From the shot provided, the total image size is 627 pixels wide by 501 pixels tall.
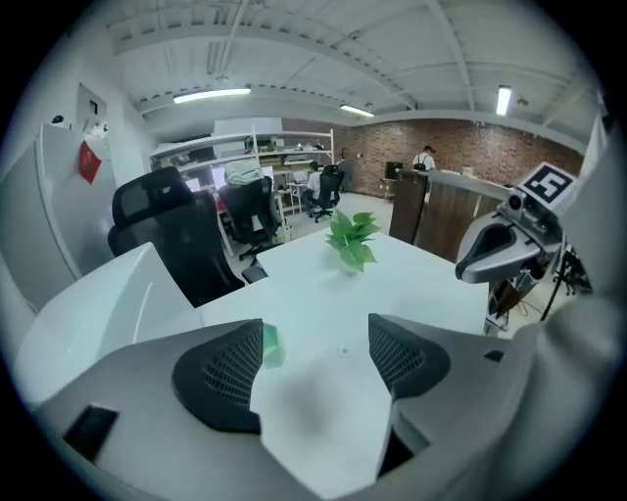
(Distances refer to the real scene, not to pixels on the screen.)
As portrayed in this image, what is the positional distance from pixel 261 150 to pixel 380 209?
3.091 m

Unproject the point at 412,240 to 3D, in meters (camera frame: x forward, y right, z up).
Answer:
(1.162, 0.854, 0.071)

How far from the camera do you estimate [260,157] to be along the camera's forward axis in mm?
2542

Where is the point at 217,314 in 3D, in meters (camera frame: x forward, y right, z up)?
(0.353, -0.277, -0.187)

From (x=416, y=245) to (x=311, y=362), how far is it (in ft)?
4.099

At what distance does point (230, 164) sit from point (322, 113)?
3889 millimetres

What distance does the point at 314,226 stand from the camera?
108.13 inches

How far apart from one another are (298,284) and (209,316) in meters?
0.285

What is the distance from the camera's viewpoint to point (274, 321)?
34.6cm

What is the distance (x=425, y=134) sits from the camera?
2718mm

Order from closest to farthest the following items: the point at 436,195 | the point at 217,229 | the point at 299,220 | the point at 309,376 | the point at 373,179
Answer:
the point at 309,376 → the point at 217,229 → the point at 436,195 → the point at 299,220 → the point at 373,179

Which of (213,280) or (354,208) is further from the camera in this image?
(354,208)

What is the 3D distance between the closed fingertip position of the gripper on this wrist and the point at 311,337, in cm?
25.2

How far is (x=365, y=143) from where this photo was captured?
13.672 feet

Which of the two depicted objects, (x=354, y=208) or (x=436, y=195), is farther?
(x=354, y=208)

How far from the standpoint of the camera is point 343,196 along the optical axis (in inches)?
196.51

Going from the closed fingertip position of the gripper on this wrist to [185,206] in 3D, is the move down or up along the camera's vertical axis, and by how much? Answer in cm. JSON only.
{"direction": "up", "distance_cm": 22.7}

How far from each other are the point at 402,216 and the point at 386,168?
3.278 metres

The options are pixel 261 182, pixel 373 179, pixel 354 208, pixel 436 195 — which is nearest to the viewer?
pixel 436 195

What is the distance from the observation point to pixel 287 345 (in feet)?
0.951

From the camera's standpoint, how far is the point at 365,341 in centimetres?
29.2

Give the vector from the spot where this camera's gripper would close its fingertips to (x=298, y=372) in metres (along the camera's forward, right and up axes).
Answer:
(0.130, -0.041, -0.191)

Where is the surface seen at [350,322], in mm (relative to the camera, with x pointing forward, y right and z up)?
(340, 87, -185)

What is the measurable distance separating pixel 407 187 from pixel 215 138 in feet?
9.740

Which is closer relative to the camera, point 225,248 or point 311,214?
point 225,248

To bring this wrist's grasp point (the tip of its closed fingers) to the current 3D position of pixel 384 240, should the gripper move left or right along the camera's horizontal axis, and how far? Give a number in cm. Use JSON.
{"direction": "right", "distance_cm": 33.4}

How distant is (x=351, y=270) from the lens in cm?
49.3
